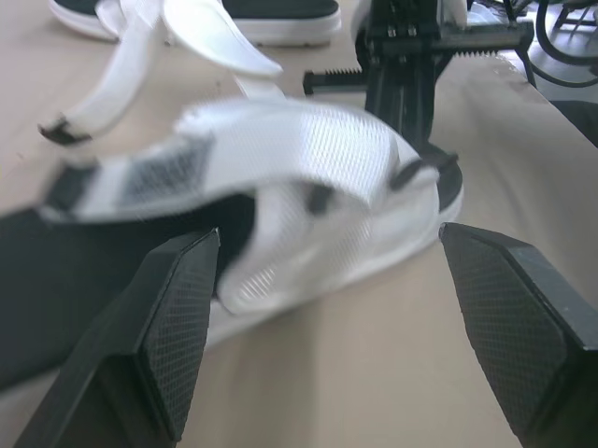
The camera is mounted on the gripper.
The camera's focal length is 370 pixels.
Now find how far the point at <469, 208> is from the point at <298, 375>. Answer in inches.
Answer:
5.2
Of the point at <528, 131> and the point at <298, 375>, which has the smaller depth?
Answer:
point at <298, 375>
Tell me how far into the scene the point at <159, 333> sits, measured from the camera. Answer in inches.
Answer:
2.5
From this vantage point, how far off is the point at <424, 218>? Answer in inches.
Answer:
6.1
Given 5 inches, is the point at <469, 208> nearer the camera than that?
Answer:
No
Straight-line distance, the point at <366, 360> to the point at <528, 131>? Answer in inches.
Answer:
9.0
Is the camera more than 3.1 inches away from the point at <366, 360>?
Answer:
Yes
